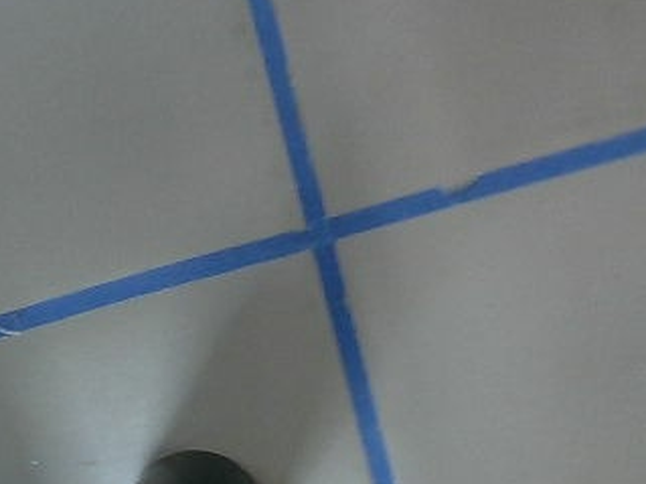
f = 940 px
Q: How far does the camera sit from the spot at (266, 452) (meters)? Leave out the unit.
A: 0.418
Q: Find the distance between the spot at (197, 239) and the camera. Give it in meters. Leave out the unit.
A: 0.410
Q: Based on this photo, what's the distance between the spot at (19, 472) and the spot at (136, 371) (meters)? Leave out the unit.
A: 0.075
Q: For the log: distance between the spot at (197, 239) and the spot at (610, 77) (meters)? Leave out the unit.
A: 0.185
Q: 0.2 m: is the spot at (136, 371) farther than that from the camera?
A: Yep.
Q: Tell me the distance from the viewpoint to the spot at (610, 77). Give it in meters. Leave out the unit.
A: 0.402
